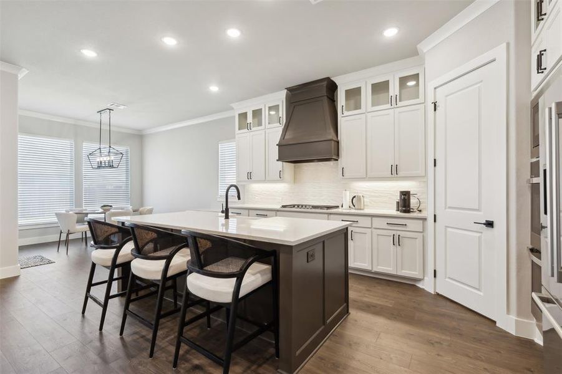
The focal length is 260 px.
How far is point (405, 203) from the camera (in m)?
3.564
